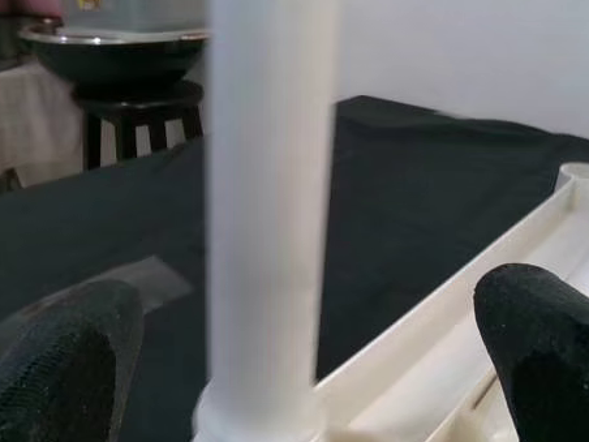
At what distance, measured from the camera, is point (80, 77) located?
897 millimetres

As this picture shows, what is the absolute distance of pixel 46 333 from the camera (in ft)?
0.237

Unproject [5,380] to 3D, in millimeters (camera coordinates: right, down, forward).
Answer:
(-36, 20, 64)

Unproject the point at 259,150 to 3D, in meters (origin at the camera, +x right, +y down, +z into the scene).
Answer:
(-0.010, -0.021, 0.155)

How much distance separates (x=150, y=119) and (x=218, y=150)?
82.7 cm

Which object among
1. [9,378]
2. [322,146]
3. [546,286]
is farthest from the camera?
[322,146]

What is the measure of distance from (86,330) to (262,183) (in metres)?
0.091

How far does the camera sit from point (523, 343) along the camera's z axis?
0.085 metres

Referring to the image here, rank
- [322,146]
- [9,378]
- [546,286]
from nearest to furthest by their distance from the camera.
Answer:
[9,378] → [546,286] → [322,146]

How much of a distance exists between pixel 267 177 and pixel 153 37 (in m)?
0.807

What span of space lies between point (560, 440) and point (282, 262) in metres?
0.101

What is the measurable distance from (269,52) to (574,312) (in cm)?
10.3

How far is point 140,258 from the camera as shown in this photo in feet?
1.380

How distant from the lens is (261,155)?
15.6 centimetres

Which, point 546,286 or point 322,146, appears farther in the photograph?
point 322,146

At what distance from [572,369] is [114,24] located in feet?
3.139

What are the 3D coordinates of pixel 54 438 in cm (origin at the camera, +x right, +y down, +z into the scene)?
(-3.1, 2.8, 6.5)

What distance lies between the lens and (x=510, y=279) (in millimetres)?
94

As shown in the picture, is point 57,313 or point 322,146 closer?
point 57,313

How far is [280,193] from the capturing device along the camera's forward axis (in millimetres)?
160

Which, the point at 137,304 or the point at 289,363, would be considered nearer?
the point at 137,304

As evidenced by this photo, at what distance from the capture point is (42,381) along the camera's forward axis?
0.064m

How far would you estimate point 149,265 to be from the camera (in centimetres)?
41.3
